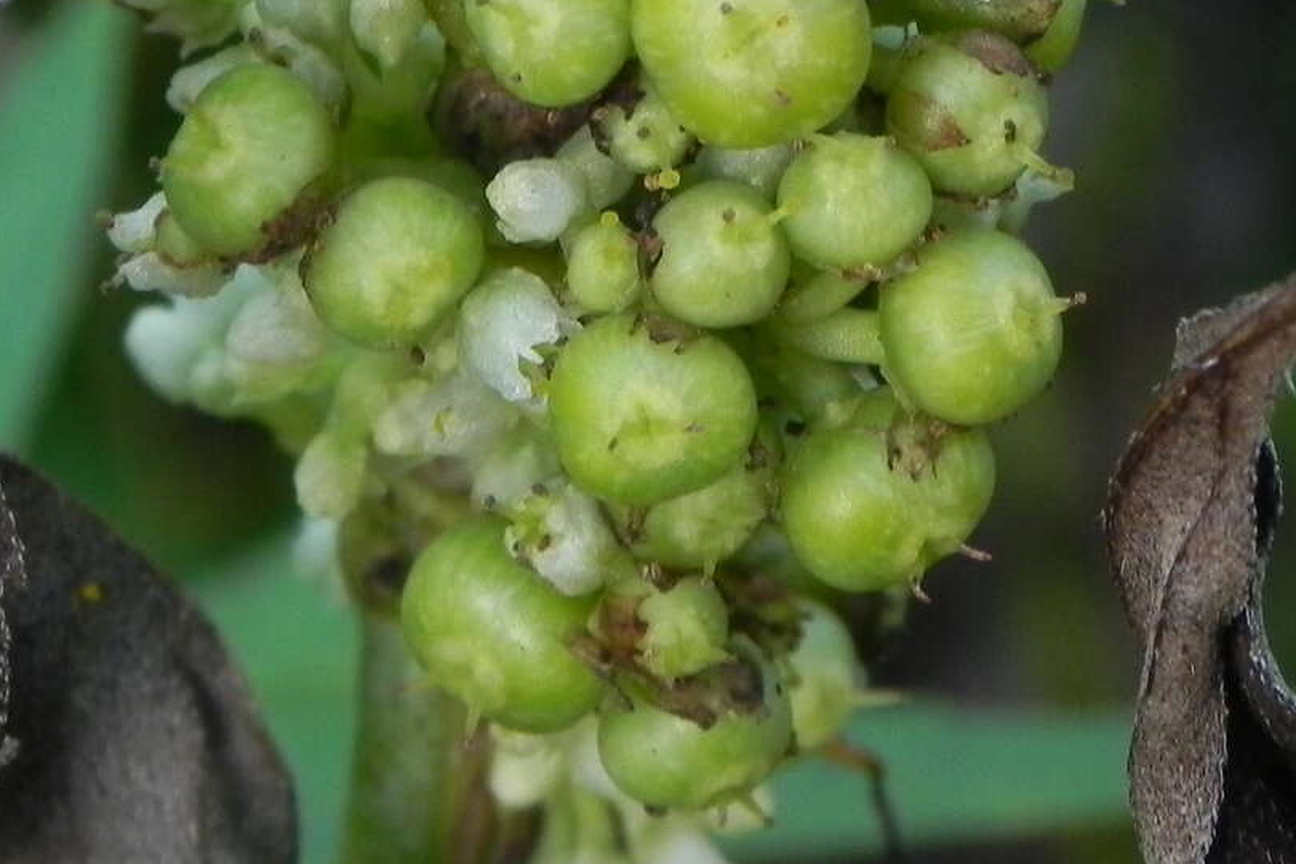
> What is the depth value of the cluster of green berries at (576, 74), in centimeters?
8.6
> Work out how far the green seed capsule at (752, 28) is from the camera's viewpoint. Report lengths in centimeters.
8.4
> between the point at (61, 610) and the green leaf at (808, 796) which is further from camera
green leaf at (808, 796)
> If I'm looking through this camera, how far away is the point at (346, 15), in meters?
0.091
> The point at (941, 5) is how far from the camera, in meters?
0.089
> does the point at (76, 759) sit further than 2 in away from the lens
Yes
